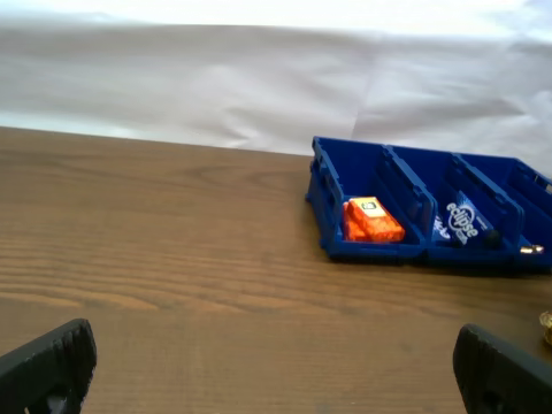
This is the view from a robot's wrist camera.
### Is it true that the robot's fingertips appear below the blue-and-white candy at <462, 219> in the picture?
Yes.

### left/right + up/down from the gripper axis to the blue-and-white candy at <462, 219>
Shift 0.201 metres right and 0.124 metres down.

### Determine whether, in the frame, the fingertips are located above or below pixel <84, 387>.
The fingertips appear above pixel <84, 387> in the frame.

